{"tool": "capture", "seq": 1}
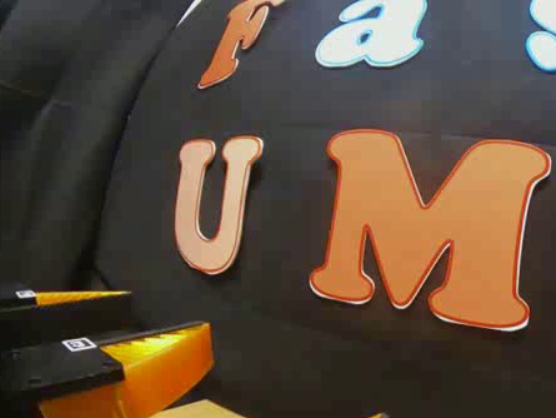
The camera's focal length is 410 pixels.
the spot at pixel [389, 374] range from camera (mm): 606
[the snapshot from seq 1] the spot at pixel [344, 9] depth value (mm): 828
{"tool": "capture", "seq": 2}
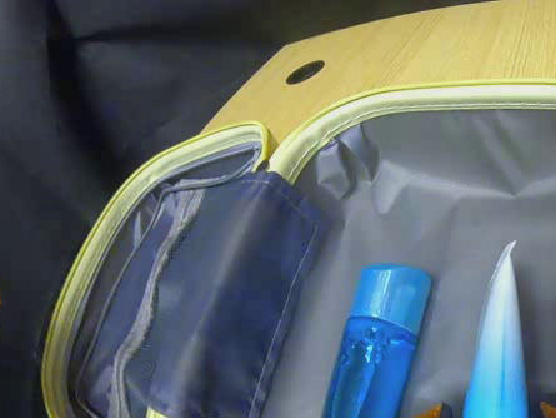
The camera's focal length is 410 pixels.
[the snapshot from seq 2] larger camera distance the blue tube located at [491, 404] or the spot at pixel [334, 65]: spot at pixel [334, 65]
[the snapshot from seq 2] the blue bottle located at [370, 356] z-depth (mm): 166
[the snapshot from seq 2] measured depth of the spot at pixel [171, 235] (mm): 341
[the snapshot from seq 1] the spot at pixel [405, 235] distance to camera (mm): 597
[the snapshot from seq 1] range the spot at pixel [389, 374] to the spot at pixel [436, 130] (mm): 467
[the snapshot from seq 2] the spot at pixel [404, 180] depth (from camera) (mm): 263
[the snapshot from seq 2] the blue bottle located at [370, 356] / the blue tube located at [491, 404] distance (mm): 64
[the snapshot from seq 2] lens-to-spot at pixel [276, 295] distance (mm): 215
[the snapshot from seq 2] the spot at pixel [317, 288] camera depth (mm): 230
